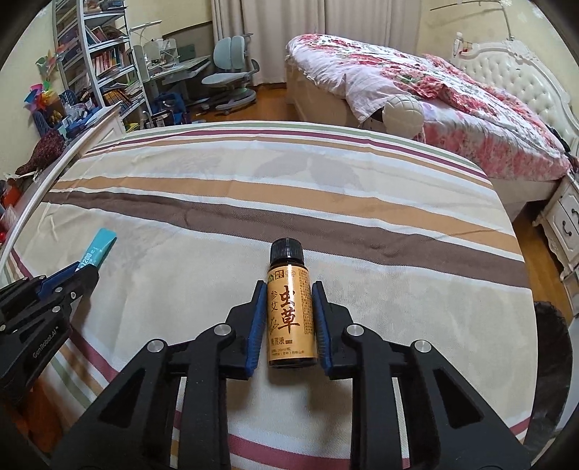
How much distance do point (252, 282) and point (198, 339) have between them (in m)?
0.066

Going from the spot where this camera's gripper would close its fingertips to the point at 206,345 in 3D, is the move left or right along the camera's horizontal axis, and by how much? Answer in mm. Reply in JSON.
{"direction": "left", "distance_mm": 30}

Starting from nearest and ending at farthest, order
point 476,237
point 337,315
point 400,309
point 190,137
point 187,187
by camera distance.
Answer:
1. point 337,315
2. point 400,309
3. point 476,237
4. point 187,187
5. point 190,137

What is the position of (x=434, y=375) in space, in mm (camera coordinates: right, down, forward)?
(49, 48, 52)

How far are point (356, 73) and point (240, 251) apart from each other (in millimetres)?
560

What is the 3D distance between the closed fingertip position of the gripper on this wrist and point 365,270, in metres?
0.049

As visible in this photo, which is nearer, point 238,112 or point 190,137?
point 190,137

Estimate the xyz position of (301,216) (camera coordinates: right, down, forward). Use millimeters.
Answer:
(8, -13, 167)

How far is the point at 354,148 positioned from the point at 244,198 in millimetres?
134

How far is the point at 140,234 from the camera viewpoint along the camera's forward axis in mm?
164

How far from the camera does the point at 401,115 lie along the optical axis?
1.180 feet

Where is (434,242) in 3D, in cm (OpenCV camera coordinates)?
(11.1, 0.7, 14.6)

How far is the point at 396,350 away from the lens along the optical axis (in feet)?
0.224

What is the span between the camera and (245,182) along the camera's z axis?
0.195m

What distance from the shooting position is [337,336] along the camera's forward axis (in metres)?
0.077

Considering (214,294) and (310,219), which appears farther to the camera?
(310,219)

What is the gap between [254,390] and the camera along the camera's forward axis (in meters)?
0.094

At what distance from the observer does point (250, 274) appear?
138mm

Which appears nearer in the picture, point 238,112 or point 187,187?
point 187,187

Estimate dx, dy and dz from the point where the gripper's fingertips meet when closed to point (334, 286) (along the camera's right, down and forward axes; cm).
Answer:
(2.5, -0.5, 0.1)

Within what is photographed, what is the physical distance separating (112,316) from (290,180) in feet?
0.612

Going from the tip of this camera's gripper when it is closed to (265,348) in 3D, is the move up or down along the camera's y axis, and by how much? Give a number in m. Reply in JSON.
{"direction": "down", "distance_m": 0.026}

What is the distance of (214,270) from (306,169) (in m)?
0.124

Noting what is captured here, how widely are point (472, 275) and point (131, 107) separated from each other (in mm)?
1927

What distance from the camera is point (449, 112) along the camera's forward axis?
405mm

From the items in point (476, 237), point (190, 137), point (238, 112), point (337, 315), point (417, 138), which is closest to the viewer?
point (337, 315)

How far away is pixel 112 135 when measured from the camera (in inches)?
33.12
